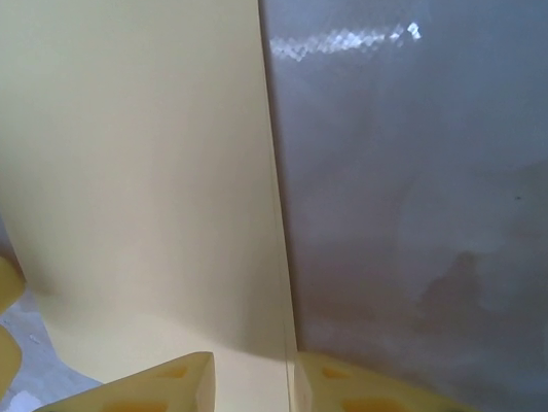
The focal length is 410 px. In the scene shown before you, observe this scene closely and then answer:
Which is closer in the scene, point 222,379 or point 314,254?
point 314,254

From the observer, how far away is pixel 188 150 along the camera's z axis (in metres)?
0.086

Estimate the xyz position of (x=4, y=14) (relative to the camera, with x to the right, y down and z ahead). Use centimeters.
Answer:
(-6.5, -4.6, 9.5)

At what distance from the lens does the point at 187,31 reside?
76 millimetres

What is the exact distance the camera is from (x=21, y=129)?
0.354ft

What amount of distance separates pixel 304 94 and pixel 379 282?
0.038 m

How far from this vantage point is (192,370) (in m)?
0.077

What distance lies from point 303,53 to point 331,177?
22 millimetres

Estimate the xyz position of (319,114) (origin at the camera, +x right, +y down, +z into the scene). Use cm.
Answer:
(0.8, -1.6, 7.1)

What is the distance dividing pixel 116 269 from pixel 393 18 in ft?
0.304

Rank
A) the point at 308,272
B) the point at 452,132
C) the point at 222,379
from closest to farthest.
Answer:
1. the point at 452,132
2. the point at 308,272
3. the point at 222,379

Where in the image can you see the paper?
[130,151]

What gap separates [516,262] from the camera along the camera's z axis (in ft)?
0.218

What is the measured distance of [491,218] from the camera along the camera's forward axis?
2.59 inches

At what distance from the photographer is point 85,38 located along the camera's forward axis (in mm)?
87

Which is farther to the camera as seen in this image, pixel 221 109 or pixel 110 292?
pixel 110 292

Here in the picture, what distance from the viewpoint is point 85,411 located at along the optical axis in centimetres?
6.2

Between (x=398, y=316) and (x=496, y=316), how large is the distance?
0.017m
